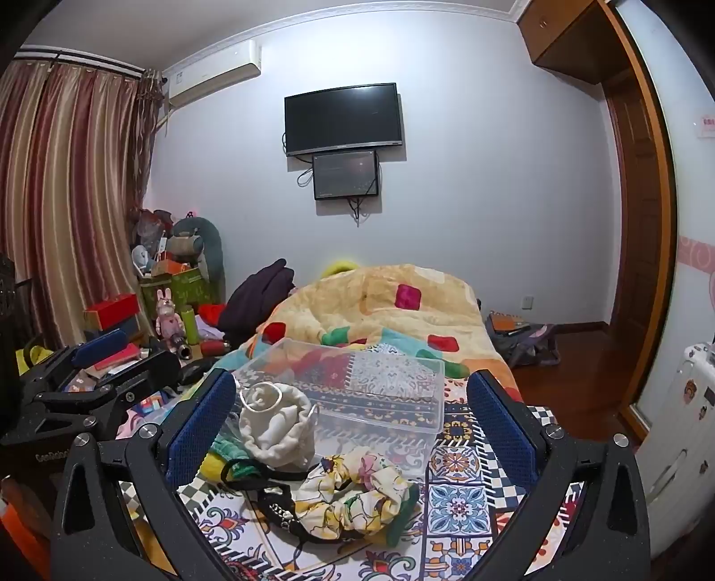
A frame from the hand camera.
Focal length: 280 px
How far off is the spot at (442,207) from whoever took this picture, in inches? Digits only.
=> 62
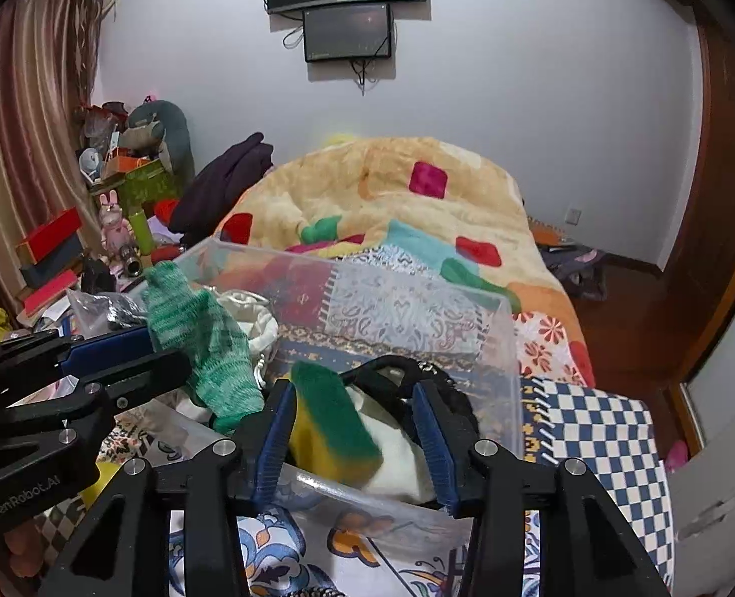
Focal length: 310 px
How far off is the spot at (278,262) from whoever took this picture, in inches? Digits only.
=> 10
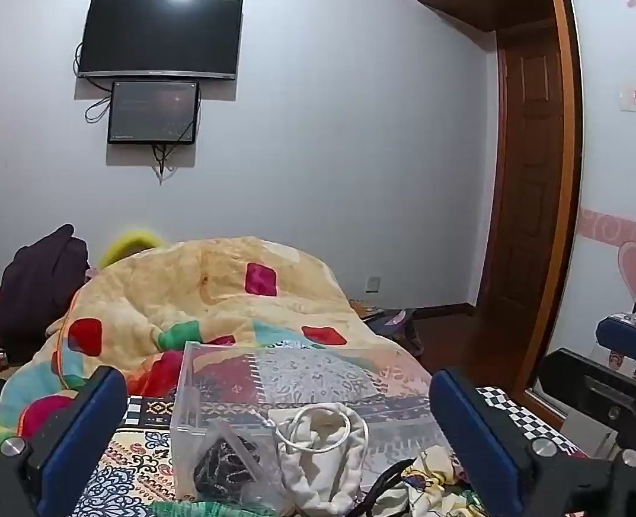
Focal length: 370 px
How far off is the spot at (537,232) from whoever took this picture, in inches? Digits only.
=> 75
